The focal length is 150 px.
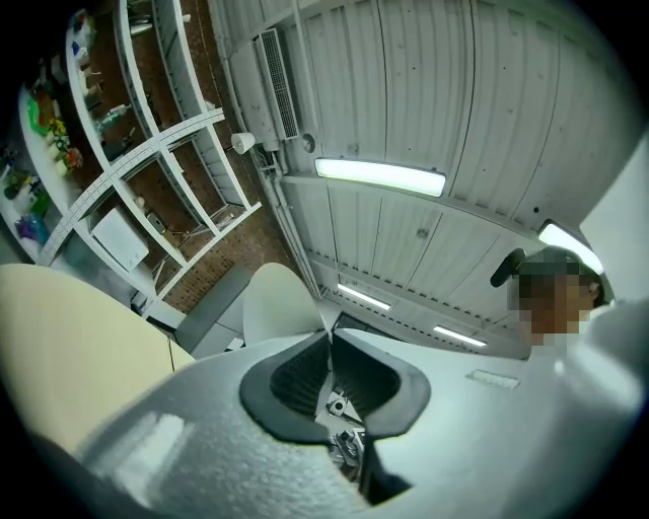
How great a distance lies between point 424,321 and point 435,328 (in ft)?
2.764

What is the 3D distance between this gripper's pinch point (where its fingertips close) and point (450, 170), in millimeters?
1721

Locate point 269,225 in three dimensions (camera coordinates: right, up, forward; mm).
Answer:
(-989, 546, 2607)

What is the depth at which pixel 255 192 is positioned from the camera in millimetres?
2151

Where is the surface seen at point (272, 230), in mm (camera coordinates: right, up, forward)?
(-968, 472, 2717)

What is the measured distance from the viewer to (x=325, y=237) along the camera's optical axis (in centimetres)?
294.7

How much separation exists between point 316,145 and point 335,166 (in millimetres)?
635

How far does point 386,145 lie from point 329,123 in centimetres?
67.9

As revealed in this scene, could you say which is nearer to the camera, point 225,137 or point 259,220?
point 225,137

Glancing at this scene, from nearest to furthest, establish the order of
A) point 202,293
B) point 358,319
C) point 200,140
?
point 200,140 → point 202,293 → point 358,319

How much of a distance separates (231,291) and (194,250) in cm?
73.1

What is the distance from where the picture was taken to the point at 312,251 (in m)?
3.621

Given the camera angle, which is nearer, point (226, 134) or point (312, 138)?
point (312, 138)

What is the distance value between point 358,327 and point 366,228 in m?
3.343

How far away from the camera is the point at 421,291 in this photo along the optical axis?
2438 mm

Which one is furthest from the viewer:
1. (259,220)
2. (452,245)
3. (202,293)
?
(259,220)

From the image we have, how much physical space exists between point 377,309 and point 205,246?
4079 millimetres

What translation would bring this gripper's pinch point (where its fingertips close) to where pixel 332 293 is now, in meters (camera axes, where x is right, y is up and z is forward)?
(0.219, -1.133, 4.668)

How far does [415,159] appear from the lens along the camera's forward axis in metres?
1.200

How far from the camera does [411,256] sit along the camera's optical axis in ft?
6.813

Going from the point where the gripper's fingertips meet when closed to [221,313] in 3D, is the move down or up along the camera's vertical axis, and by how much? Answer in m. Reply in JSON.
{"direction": "down", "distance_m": 0.668}

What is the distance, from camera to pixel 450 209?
3.681ft

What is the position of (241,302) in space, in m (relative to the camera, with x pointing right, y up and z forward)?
(-1.106, -0.620, 1.852)

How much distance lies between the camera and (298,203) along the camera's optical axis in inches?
103.37

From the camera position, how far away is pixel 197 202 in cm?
102.4

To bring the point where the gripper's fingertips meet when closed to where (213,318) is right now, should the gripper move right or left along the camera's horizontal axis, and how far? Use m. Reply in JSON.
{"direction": "left", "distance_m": 1.412}

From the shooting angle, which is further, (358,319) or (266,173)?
(358,319)
